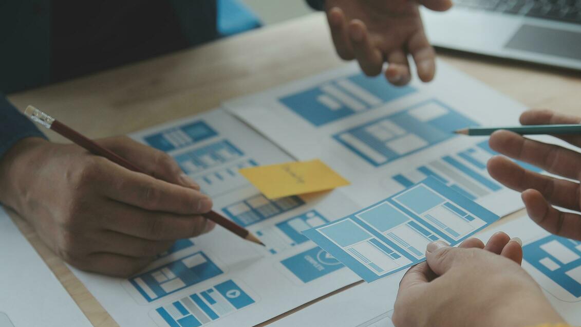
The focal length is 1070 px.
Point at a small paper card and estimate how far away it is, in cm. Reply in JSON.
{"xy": [400, 229], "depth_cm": 76.5}
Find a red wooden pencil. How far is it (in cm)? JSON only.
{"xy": [122, 162], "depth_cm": 75.8}
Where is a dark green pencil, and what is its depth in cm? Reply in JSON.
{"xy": [554, 128], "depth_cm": 78.5}
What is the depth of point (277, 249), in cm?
78.8
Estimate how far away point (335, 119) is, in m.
0.952
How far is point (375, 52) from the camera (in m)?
0.959
